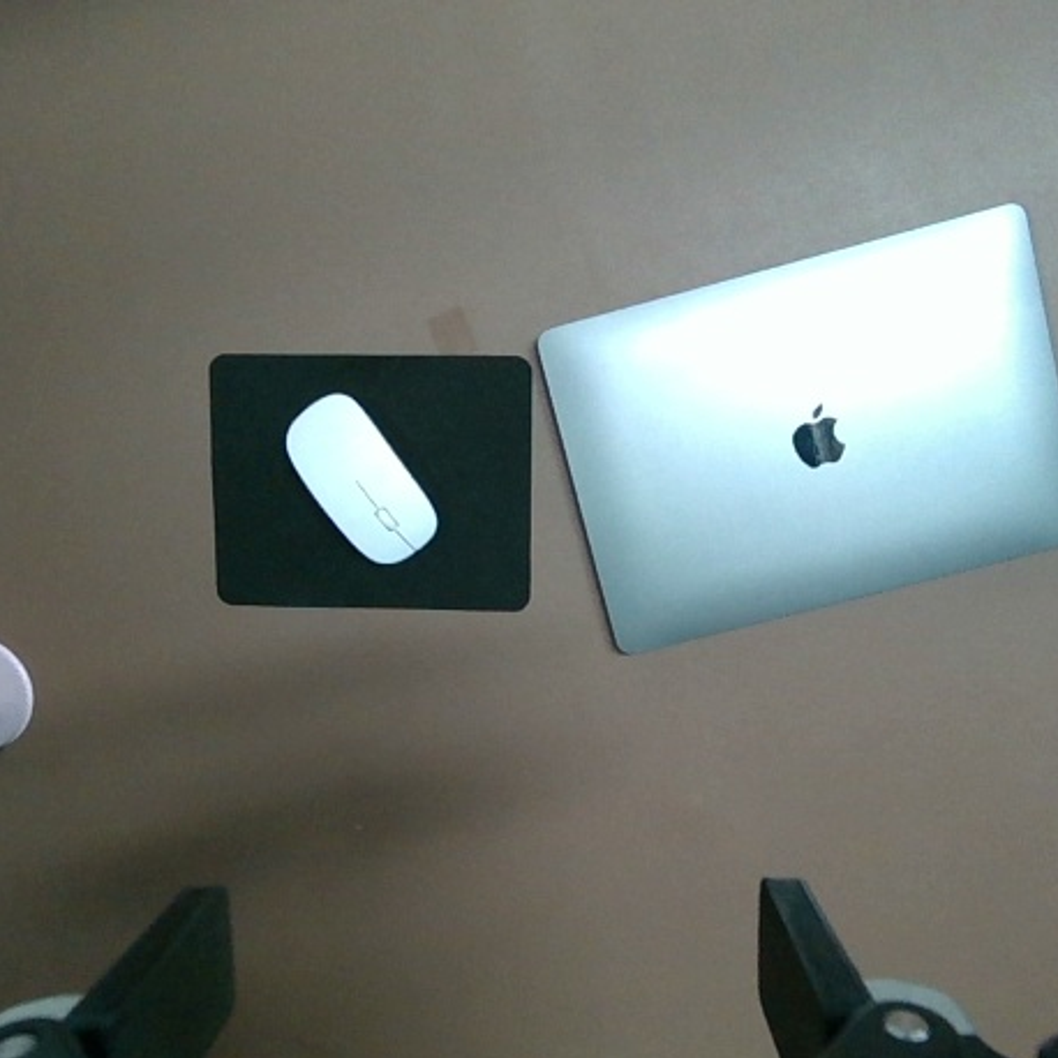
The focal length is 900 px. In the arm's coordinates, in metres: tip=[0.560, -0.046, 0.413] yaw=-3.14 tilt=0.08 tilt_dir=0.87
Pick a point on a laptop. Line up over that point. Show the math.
Laptop: pixel (830, 428)
Where the gripper would land: (575, 564)
Offset right in the picture ≈ 0.159 m
Offset up in the picture ≈ 0.083 m
Picture right, in the arm's axes = (cos(yaw), sin(yaw)) = (cos(-3.14), sin(-3.14)) = (-1.000, -0.002)
Picture up, in the arm's axes = (-sin(yaw), cos(yaw)) = (0.002, -1.000)
Move = offset right × picture right + offset up × picture up = 0.159 × (-1.000, -0.002) + 0.083 × (0.002, -1.000) = (-0.159, -0.083) m
Goal = tip + move = (0.560, -0.046) + (-0.159, -0.083) = (0.401, -0.129) m
Distance to move = √((-0.159)² + (-0.083)²) = 0.179 m
Lined up already (within 0.02 m)? 0.179 ≥ 0.02, so no
